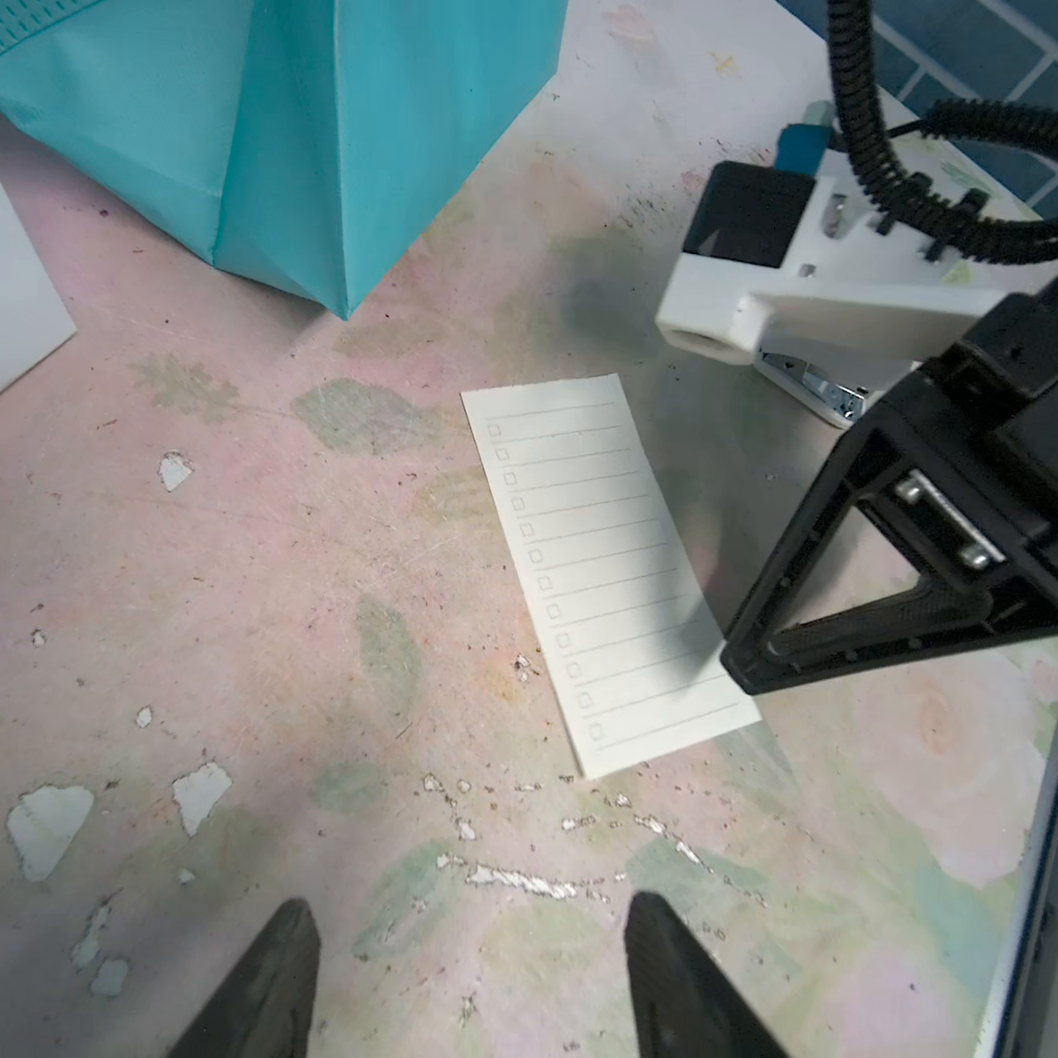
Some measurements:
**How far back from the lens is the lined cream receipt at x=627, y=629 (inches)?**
About 8.2 in.

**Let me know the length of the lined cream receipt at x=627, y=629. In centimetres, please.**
It's about 13.8 cm long.

